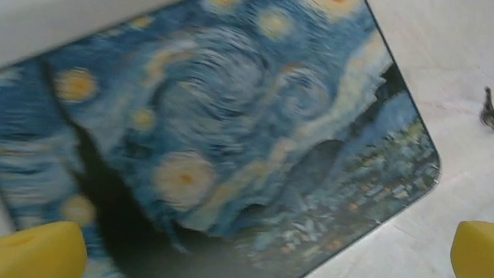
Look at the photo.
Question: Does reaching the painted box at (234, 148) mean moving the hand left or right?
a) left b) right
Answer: a

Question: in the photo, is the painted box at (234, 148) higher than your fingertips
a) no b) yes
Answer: b

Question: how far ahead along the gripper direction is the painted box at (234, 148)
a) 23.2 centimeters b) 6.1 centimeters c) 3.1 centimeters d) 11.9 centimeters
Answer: b

